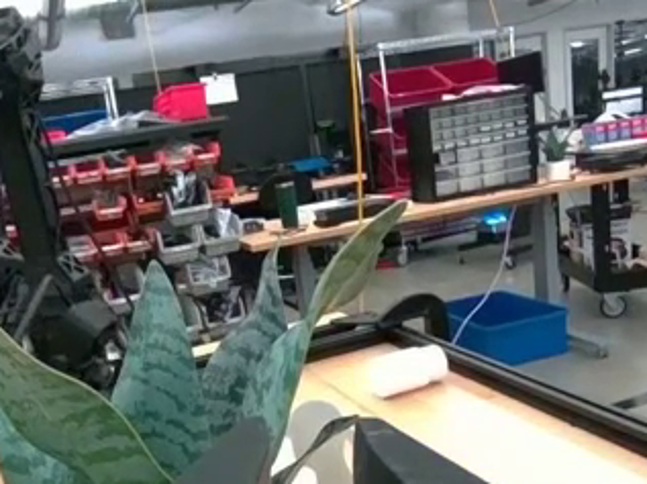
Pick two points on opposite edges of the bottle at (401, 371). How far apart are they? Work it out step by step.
Real span ≈ 8.2 cm
Edges: (368, 381), (446, 358)
Span in the image = √((446 − 368)² + (381 − 358)²) = 81 px
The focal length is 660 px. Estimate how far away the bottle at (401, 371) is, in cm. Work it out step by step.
Depth = focal length × real span / span in the image = 660 × 8.2 / 81 = 66.8 cm
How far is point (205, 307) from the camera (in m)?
2.467
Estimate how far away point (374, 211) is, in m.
2.545
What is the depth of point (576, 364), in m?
2.749
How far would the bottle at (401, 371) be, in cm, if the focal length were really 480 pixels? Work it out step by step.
Depth = focal length × real span / span in the image = 480 × 8.2 / 81 = 48.6 cm
